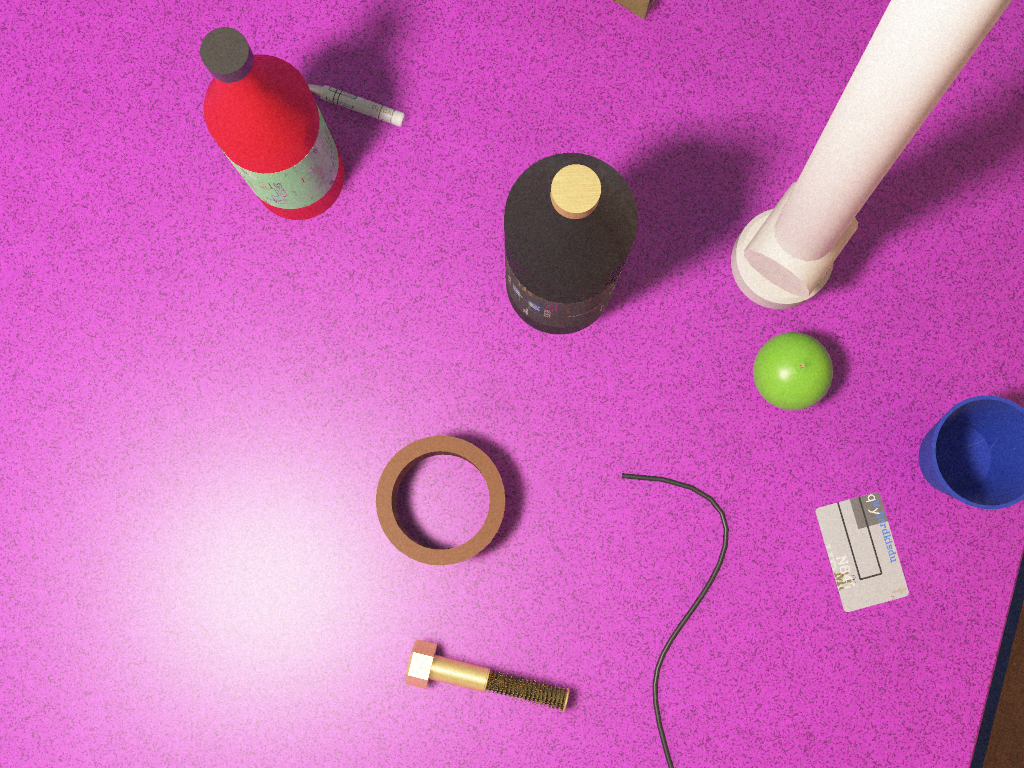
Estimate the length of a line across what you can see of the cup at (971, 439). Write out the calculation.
Actual size ≈ 8.3 cm
Edges: (971, 398), (971, 505)
Apparent size = 505 - 398 = 107 px
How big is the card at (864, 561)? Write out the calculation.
Actual size ≈ 8.5 cm
Edges: (847, 500), (876, 603)
Apparent size = √((876 - 847)² + (603 - 500)²) = 107 px
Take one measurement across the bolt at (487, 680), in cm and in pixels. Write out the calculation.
Actual size ≈ 12.7 cm
Edges: (409, 661), (567, 700)
Apparent size = √((567 - 409)² + (700 - 661)²) = 163 px
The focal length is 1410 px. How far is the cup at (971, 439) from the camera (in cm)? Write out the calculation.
Depth = focal length · actual size / apparent size = 1410 · 8.3 / 107 = 109.4 cm
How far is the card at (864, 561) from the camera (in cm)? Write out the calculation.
Depth = focal length · actual size / apparent size = 1410 · 8.5 / 107 = 112.0 cm
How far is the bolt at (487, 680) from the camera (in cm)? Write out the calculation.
Depth = focal length · actual size / apparent size = 1410 · 12.7 / 163 = 109.9 cm
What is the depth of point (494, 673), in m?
1.107
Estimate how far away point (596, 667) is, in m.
1.122
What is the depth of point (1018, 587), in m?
1.989
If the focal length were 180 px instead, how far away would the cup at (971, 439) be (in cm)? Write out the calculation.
Depth = focal length · actual size / apparent size = 180 · 8.3 / 107 = 14.0 cm
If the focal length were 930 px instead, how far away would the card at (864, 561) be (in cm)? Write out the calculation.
Depth = focal length · actual size / apparent size = 930 · 8.5 / 107 = 73.9 cm
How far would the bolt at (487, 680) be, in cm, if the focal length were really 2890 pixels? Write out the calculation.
Depth = focal length · actual size / apparent size = 2890 · 12.7 / 163 = 225.2 cm
